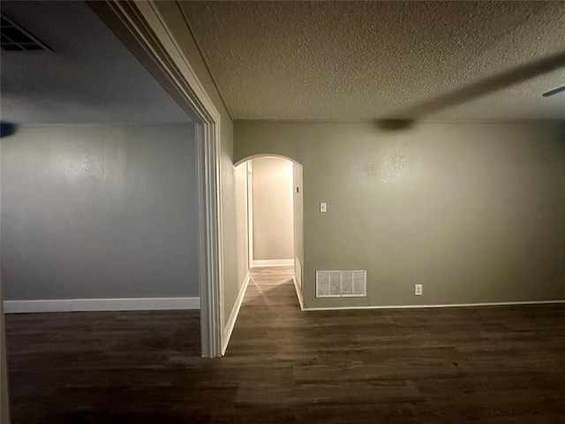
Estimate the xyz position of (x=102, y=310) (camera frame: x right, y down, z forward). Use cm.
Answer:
(-217, 119, 297)

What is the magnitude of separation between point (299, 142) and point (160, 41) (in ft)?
6.44

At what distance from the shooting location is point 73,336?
2420 mm

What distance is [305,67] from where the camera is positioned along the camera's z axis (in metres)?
1.72

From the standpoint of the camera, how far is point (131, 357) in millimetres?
2109

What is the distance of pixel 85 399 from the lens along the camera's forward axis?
168 centimetres

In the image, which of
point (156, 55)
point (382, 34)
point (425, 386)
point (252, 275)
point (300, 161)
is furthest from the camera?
point (252, 275)

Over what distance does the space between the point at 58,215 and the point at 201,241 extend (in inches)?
85.6

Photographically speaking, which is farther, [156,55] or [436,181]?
[436,181]

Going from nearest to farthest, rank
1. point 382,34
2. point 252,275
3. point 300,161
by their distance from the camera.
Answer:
point 382,34, point 300,161, point 252,275

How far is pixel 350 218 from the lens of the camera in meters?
2.92

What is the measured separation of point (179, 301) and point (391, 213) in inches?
110

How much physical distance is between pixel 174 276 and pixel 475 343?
322 cm

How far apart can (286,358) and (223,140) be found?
2.02 metres

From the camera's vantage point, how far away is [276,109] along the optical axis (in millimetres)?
2518

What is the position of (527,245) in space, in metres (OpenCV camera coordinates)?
(2.95, 0.40, 2.96)

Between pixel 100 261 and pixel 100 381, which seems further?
pixel 100 261

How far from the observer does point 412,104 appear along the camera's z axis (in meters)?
2.39

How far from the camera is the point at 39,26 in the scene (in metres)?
1.25

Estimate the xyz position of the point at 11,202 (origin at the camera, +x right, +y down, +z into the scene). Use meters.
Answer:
(-3.13, -0.11, 2.85)

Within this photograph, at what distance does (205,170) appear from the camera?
6.43ft

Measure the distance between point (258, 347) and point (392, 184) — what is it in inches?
89.8

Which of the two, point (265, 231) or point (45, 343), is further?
point (265, 231)
